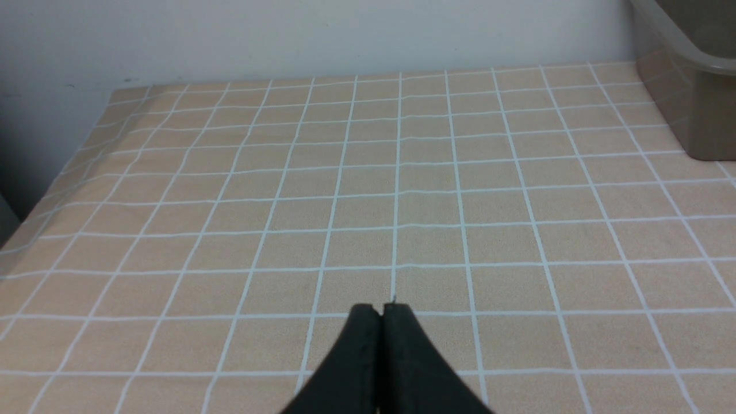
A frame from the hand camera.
Input: whats closer to the camera point (612, 381) or point (93, 34)
Output: point (612, 381)
Input: Need the closer of point (285, 212) and point (401, 377) to the camera.
Output: point (401, 377)
Input: Depth-wise, which is further back, point (627, 164) or point (305, 130)?
Output: point (305, 130)
Input: Give me the direct distance from point (285, 212) to point (612, 381).
Output: approx. 24.1 cm
Input: Depth reading at point (417, 341)?
Output: approx. 9.6 cm
Input: Could you work out the distance between point (401, 377) and point (627, 164)?
Output: approx. 37.9 cm
